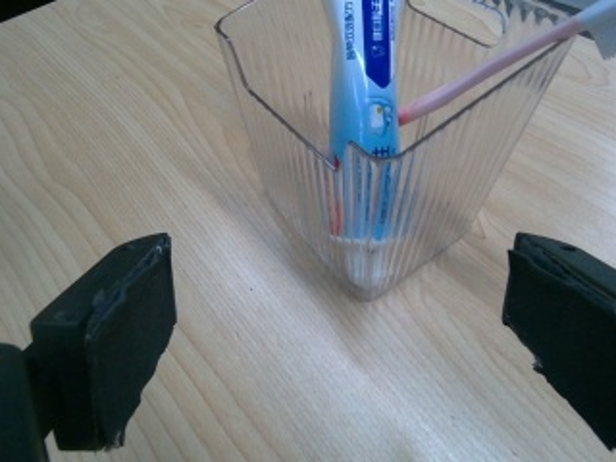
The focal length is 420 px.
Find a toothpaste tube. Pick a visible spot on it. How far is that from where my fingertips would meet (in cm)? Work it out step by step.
Where the fingertips would meet: at (336, 255), depth ≈ 11.2 cm
Toothpaste tube: at (374, 137), depth ≈ 17.3 cm
Ahead = object depth − fingertip depth = 17.3 − 11.2 = 6.1 cm
Right of the fingertips ≈ 2.1 cm
Down from the fingertips ≈ -4.5 cm
Distance = √(ahead² + right² + down²) = √(6.1² + 2.1² + (-4.5)²) = 7.9 cm
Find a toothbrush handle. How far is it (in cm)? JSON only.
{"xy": [568, 27], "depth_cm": 13.0}
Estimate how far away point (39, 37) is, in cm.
39.3
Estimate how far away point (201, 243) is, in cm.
24.0
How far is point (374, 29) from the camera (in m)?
0.164
